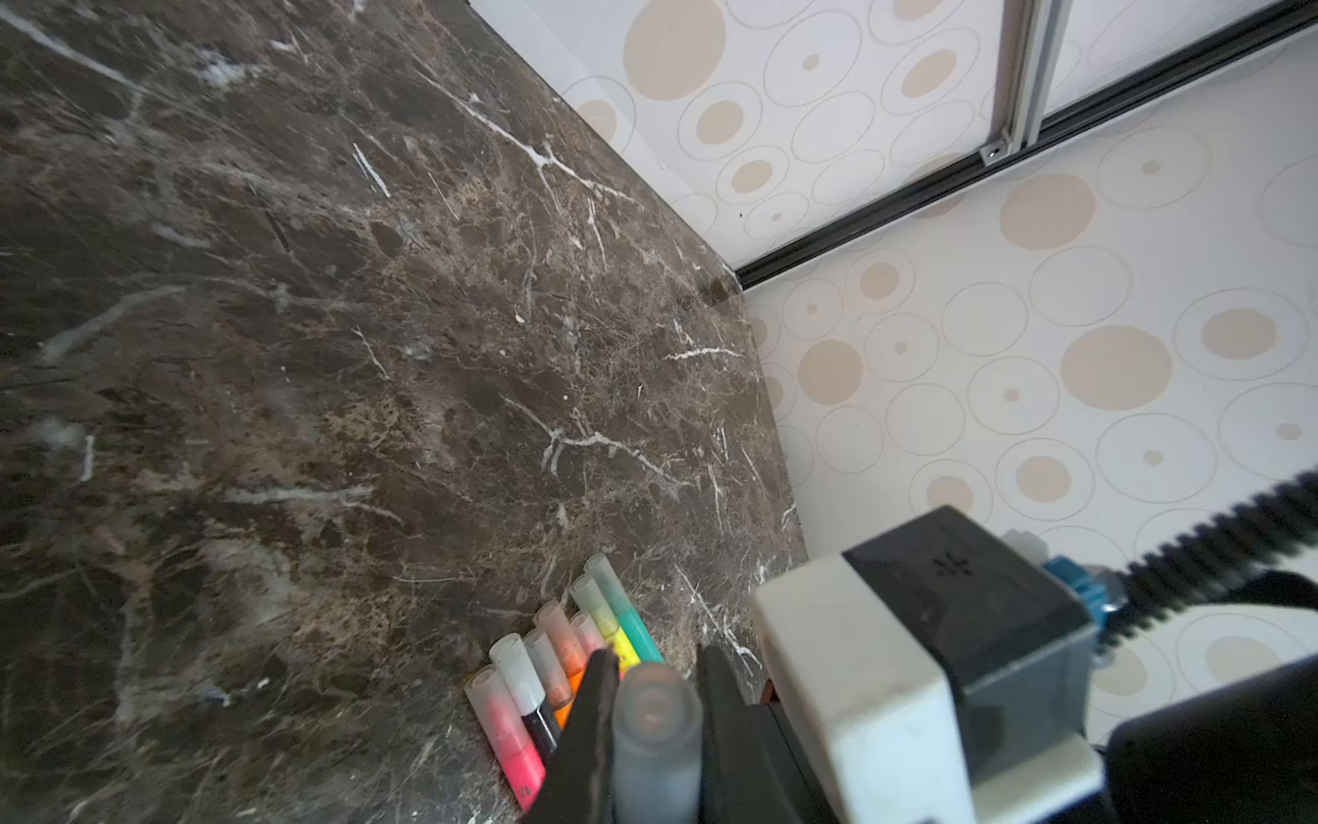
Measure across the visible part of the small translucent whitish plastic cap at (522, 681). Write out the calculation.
Real size ≈ 3.5 cm
Edge pixels: (500, 639), (536, 708)
Size in pixels = √((536 − 500)² + (708 − 639)²) = 78 px
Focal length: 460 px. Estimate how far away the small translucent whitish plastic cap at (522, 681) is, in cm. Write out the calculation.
Distance = focal length × real size ÷ size in pixels = 460 × 3.5 ÷ 78 = 20.6 cm
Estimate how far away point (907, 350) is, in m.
0.73
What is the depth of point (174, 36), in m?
0.18
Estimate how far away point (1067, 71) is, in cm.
57.9
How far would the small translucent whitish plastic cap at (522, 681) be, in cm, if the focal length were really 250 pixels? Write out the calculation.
Distance = focal length × real size ÷ size in pixels = 250 × 3.5 ÷ 78 = 11.2 cm
